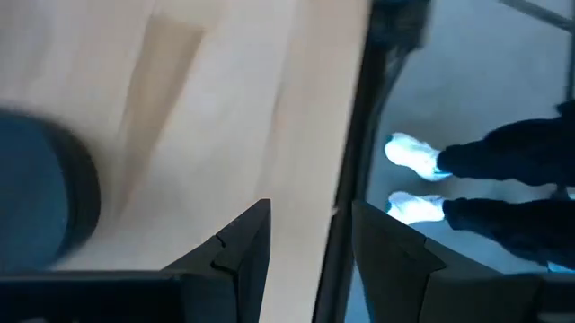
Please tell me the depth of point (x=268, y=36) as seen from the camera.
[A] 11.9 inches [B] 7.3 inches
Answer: [B]
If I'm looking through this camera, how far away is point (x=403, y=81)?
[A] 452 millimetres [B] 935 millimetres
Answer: [B]
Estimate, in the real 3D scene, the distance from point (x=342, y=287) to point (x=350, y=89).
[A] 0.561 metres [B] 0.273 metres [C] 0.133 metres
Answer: [C]
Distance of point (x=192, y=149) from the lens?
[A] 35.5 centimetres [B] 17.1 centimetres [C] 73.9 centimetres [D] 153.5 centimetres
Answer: [B]
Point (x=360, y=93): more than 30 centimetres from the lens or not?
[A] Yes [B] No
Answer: [B]
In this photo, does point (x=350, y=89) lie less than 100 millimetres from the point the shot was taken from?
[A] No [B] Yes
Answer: [A]
